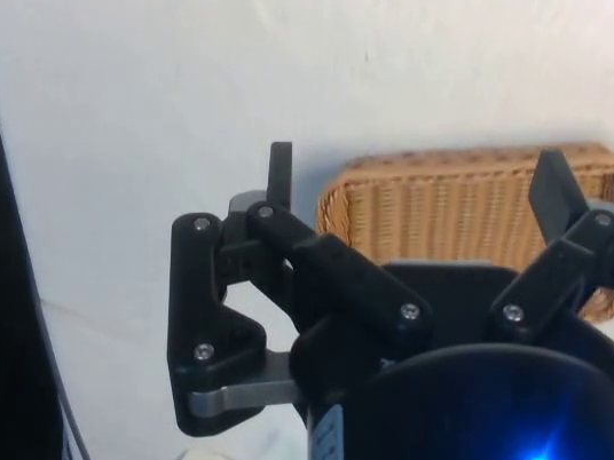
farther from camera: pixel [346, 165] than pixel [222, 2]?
yes

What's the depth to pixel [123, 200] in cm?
about 63.2 cm

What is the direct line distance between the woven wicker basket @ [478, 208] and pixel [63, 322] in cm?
about 42.5 cm

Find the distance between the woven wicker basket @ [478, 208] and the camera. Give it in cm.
about 64.2 cm

